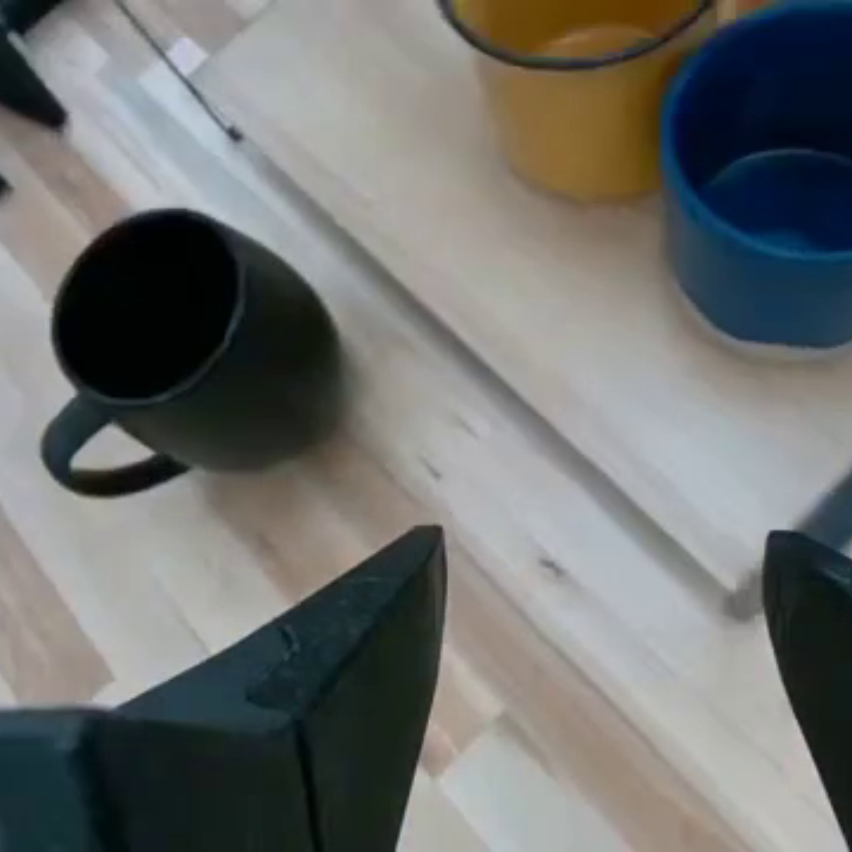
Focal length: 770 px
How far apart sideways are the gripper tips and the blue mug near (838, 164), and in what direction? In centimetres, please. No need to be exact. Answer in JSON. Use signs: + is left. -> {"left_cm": -12}
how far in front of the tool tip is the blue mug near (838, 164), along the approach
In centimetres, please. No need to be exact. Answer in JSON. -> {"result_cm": 24}
